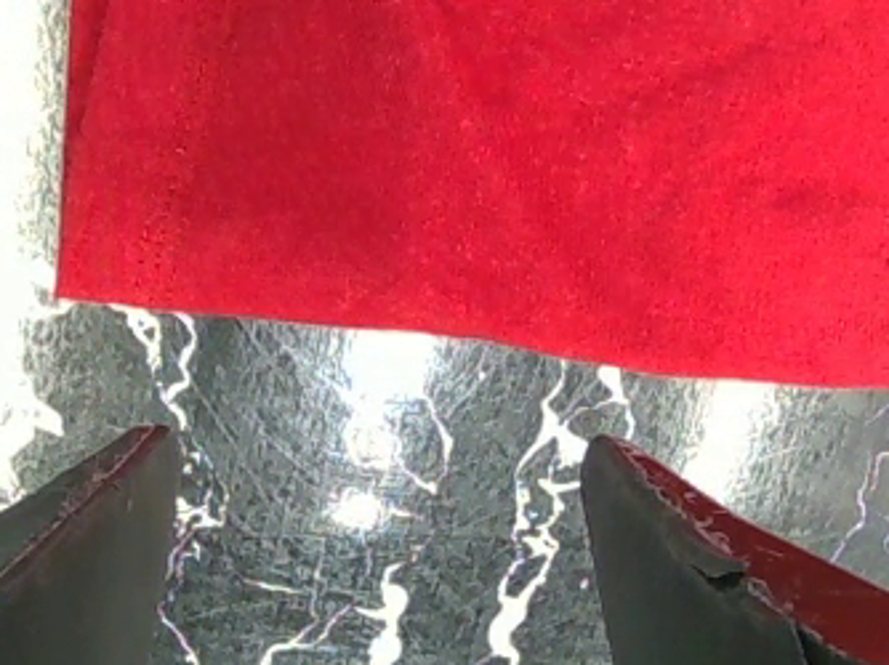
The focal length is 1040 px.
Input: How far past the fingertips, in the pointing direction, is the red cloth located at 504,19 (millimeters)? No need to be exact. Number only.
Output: 115
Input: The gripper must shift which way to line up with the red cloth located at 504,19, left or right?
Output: right
